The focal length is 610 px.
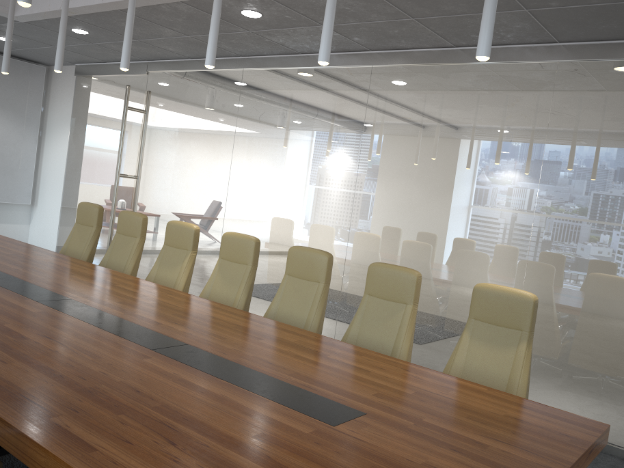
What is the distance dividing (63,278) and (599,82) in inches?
191

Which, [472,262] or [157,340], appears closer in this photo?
[157,340]

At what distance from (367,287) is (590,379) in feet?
7.46

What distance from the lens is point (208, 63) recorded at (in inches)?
165

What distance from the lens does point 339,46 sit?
665 cm

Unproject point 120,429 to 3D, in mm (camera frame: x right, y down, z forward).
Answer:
(-702, 717, 2232)

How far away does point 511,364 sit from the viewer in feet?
12.9

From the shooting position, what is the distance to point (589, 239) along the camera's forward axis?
17.5 feet

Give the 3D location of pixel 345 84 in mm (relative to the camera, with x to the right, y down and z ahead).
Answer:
(384, -1718, 6928)

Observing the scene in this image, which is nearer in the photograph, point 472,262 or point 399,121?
point 472,262

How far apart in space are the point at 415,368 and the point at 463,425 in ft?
2.84

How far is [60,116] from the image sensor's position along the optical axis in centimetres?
1062

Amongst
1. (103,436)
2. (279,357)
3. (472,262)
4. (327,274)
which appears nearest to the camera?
(103,436)

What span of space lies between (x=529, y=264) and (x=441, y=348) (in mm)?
1227

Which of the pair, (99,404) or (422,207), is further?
(422,207)

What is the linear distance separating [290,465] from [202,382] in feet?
2.82

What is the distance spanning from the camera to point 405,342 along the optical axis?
14.1ft

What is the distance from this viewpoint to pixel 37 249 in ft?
20.4

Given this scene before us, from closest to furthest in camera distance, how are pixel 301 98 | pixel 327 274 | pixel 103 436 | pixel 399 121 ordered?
pixel 103 436, pixel 327 274, pixel 399 121, pixel 301 98

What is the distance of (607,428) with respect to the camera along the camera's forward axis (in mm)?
3022

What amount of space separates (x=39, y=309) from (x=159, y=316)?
2.44 feet

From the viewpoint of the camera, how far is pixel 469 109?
6.02 m

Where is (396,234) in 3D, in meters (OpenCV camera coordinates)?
(0.90, 0.00, 6.48)
